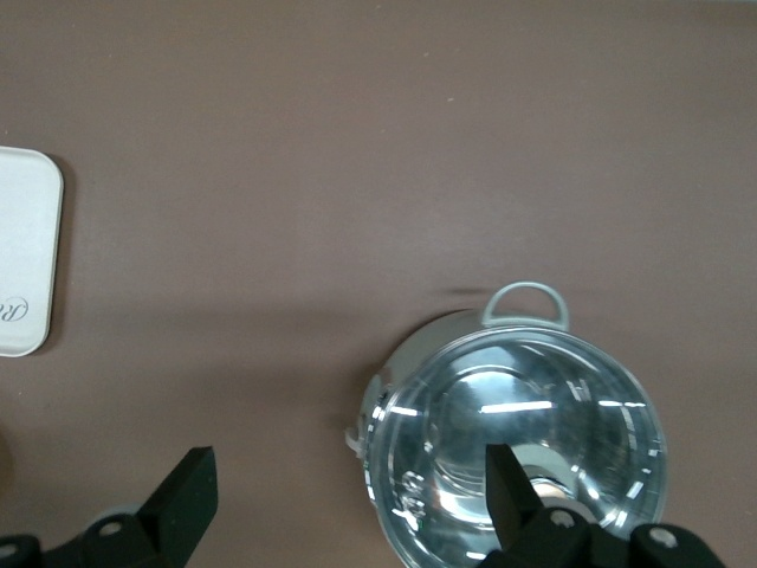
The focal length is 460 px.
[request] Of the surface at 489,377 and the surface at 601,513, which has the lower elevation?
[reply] the surface at 489,377
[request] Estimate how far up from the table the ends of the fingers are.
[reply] 0.334 m
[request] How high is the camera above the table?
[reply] 0.497 m
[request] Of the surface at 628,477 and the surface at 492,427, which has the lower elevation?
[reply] the surface at 492,427
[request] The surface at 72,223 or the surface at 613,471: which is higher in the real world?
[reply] the surface at 613,471
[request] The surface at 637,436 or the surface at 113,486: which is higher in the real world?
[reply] the surface at 637,436
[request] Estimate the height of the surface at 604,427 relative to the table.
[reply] 0.094 m
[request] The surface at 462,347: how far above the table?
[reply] 0.123 m
